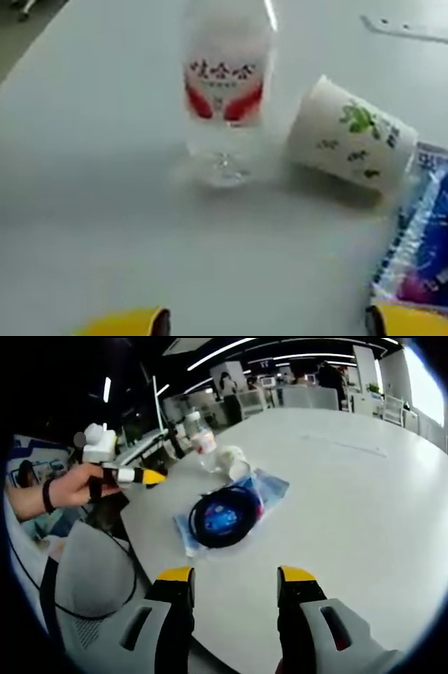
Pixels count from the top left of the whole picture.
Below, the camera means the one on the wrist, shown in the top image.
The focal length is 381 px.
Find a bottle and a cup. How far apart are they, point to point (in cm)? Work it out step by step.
Bottle: pixel (227, 58), depth ≈ 19.5 cm
Cup: pixel (350, 135), depth ≈ 24.5 cm
Offset in the image plane ≈ 8.4 cm
Depth offset = 24.5 − 19.5 = 5.0 cm
Total distance = √(offset in the image plane² + depth offset²) = √(8.4² + 5.0²) = 9.8 cm
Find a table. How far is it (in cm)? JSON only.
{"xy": [224, 255], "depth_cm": 22.7}
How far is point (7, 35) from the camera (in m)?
1.861
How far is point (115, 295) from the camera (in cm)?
19.7
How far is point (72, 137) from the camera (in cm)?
28.7
